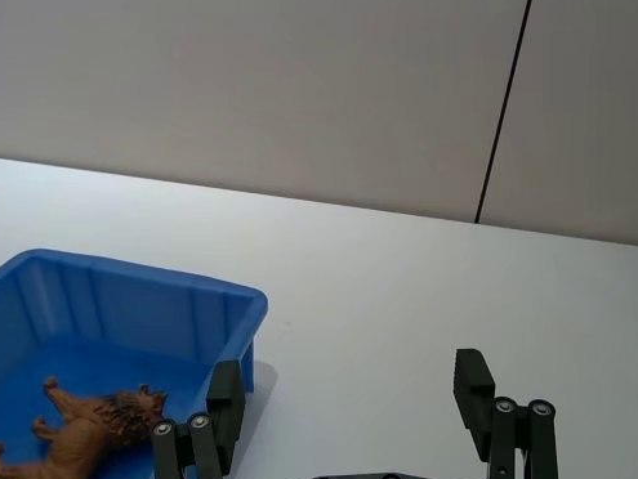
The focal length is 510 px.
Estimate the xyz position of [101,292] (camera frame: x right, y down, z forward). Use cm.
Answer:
(-15.0, 3.7, 35.4)

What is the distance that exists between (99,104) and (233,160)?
167 mm

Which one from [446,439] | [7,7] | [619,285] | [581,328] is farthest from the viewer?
[7,7]

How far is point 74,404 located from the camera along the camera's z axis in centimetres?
29.6

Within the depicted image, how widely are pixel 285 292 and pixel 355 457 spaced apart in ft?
0.562

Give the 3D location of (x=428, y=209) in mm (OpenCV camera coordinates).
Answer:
(128, -35, 591)

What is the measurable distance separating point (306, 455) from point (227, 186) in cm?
37.8

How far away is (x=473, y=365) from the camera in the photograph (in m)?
0.157

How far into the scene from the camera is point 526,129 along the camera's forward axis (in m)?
0.523

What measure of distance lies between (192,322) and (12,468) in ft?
0.416

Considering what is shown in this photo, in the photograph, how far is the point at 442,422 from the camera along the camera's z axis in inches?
13.40

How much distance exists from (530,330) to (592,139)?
0.740 ft

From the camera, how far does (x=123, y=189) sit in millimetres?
595

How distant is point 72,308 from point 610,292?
470mm

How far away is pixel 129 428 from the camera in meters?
0.291

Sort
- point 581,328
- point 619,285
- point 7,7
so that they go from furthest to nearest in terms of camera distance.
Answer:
point 7,7 > point 619,285 > point 581,328

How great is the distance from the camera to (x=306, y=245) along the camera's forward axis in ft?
1.702

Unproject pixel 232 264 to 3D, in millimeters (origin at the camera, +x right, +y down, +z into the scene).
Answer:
(-81, 24, 484)

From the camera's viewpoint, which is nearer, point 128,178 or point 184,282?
point 184,282

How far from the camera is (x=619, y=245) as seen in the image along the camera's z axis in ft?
1.806

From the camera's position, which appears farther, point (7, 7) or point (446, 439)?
point (7, 7)

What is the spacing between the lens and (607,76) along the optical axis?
48.1 centimetres
